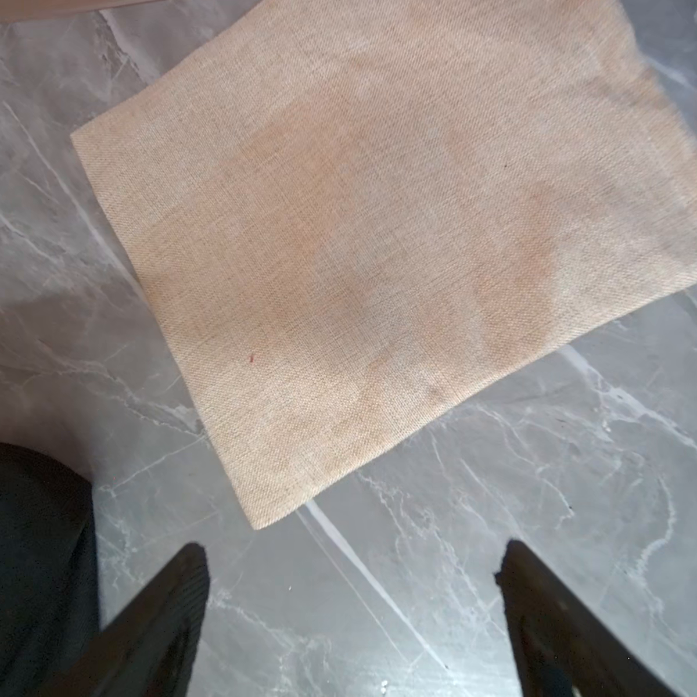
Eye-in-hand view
Aiming the tool tip at the beige woven-cloth pouch near (396, 190) without moving forward requires 2 cm to the right and 7 cm up.
